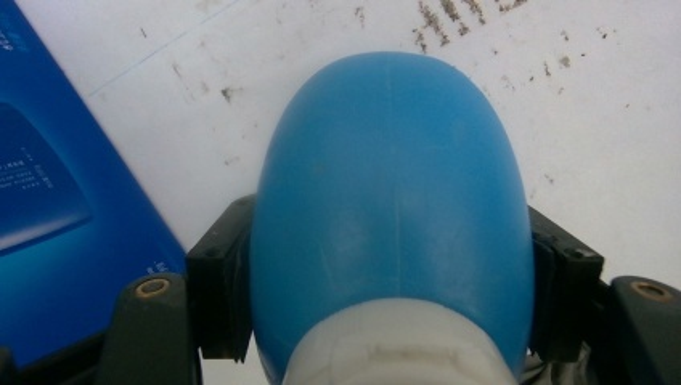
Looking at this photo, what's the depth of pixel column 77, row 313?
[a] 0.157 m [b] 0.311 m
a
How far away from the viewer does pixel column 216, row 212 sit?
[a] 0.233 m [b] 0.072 m [c] 0.130 m
a
Depth estimate for pixel column 569, row 31, please.
[a] 0.190 m [b] 0.129 m [c] 0.280 m [d] 0.411 m
a
how far away is pixel column 513, row 92 from pixel column 127, row 16
[a] 0.154 m [b] 0.228 m [c] 0.336 m [d] 0.105 m
b
Does pixel column 513, row 92 fall at a range of less than 0.4 m from the camera?
[a] Yes [b] No
a
Let me check the distance from pixel column 77, row 313 to pixel column 569, row 31.
[a] 0.625 m [b] 0.286 m
b
Measure how far pixel column 596, row 26 and pixel column 216, row 212 are from each other.
[a] 0.462 m [b] 0.250 m [c] 0.073 m [d] 0.136 m
b
Range to pixel column 225, row 162?
[a] 0.369 m [b] 0.223 m [c] 0.611 m
b
